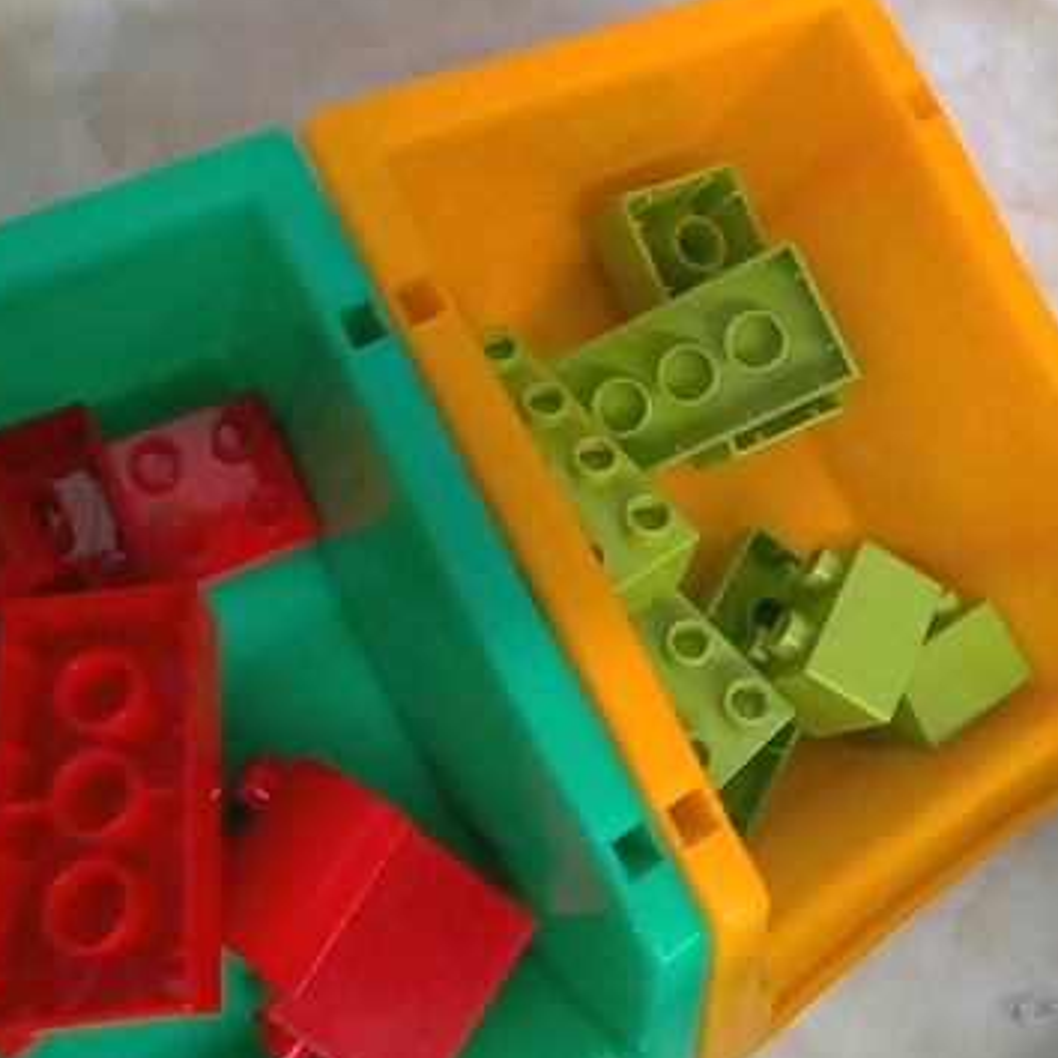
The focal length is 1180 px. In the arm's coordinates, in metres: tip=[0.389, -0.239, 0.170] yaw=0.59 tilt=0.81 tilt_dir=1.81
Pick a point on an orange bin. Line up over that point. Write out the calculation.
Orange bin: at (972, 452)
Where the gripper would land: (289, 803)
Gap right in the picture ≈ 0.135 m
Gap up in the picture ≈ 0.070 m
Picture right, in the arm's axes = (cos(yaw), sin(yaw)) = (cos(0.59), sin(0.59)) = (0.831, 0.556)
Picture up, in the arm's axes = (-sin(yaw), cos(yaw)) = (-0.556, 0.831)
Move = gap right × picture right + gap up × picture up = 0.135 × (0.831, 0.556) + 0.070 × (-0.556, 0.831) = (0.073, 0.133) m
Goal = tip + move = (0.389, -0.239) + (0.073, 0.133) = (0.462, -0.106) m
Distance to move = √(0.073² + 0.133²) = 0.152 m
Lined up to begin with (within 0.02 m)? 0.152 ≥ 0.02, so no
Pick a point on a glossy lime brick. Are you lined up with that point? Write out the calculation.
Glossy lime brick: at (727, 706)
Where the gripper would land: (289, 803)
Gap right in the picture ≈ 0.083 m
Gap up in the picture ≈ 0.018 m
Picture right, in the arm's axes = (cos(yaw), sin(yaw)) = (cos(0.59), sin(0.59)) = (0.831, 0.556)
Picture up, in the arm's axes = (-sin(yaw), cos(yaw)) = (-0.556, 0.831)
Move = gap right × picture right + gap up × picture up = 0.083 × (0.831, 0.556) + 0.018 × (-0.556, 0.831) = (0.059, 0.061) m
Goal = tip + move = (0.389, -0.239) + (0.059, 0.061) = (0.448, -0.178) m
Distance to move = √(0.059² + 0.061²) = 0.085 m
Lined up (within 0.02 m)? 0.085 ≥ 0.02, so no
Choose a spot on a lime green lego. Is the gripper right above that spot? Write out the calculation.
Lime green lego: at (635, 527)
Where the gripper would land: (289, 803)
Gap right in the picture ≈ 0.059 m
Gap up in the picture ≈ 0.049 m
Picture right, in the arm's axes = (cos(yaw), sin(yaw)) = (cos(0.59), sin(0.59)) = (0.831, 0.556)
Picture up, in the arm's axes = (-sin(yaw), cos(yaw)) = (-0.556, 0.831)
Move = gap right × picture right + gap up × picture up = 0.059 × (0.831, 0.556) + 0.049 × (-0.556, 0.831) = (0.022, 0.074) m
Goal = tip + move = (0.389, -0.239) + (0.022, 0.074) = (0.411, -0.165) m
Distance to move = √(0.022² + 0.074²) = 0.077 m
Lined up (within 0.02 m)? 0.077 ≥ 0.02, so no
